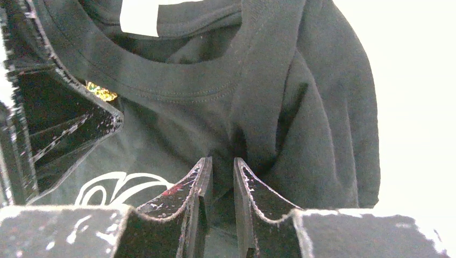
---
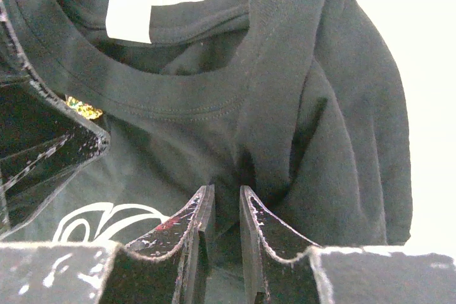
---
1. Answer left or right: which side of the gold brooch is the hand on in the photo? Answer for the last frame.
Right
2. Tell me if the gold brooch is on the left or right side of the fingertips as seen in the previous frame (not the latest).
Left
